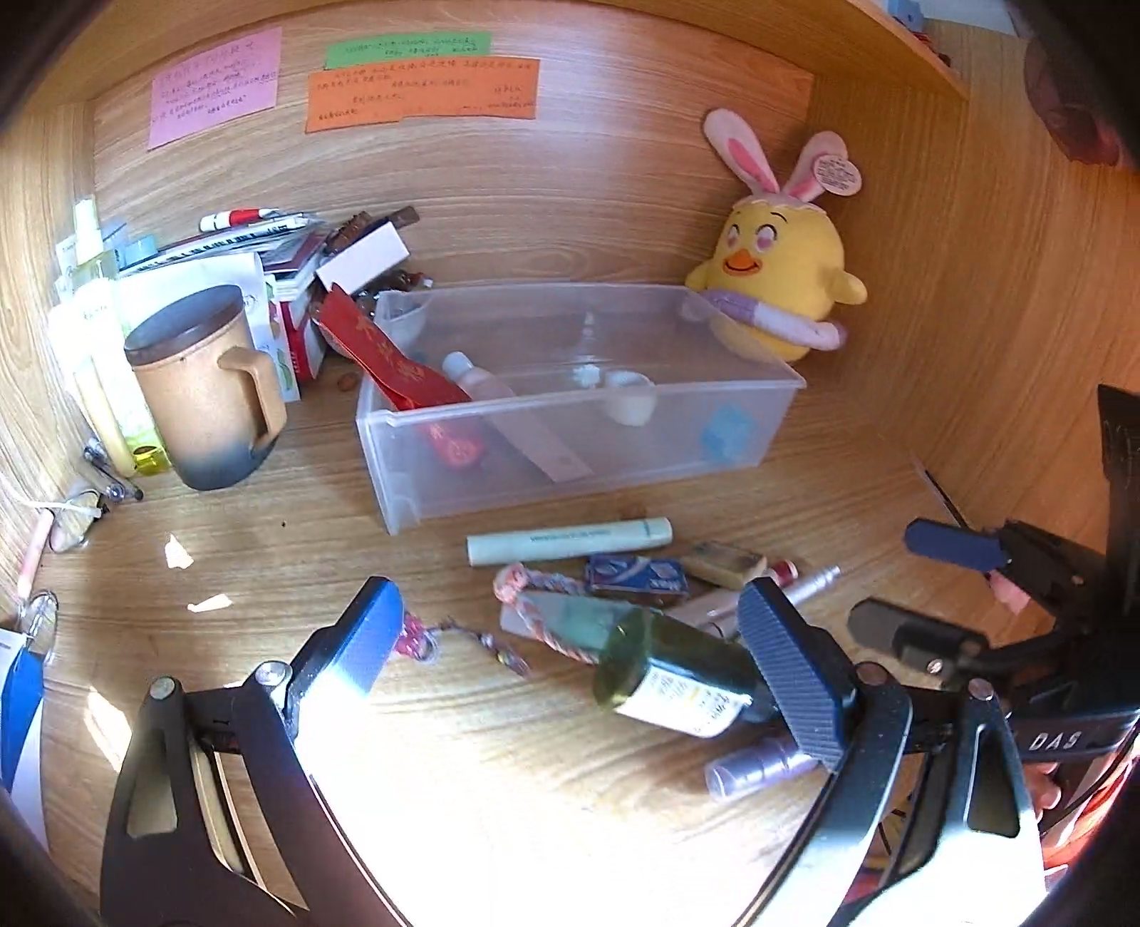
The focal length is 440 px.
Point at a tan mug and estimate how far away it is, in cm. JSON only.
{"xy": [211, 391], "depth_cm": 18.5}
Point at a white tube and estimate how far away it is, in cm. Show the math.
Location: (650, 533)
Edge pixels: (467, 551), (671, 532)
Size in pixels = √((671 − 467)² + (551 − 532)²) = 205 px
Physical size ≈ 10.6 cm
Depth = focal length × physical size / size in pixels = 440 × 10.6 / 205 = 22.8 cm
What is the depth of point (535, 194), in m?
0.361
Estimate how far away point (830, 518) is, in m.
0.259
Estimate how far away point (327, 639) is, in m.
0.078
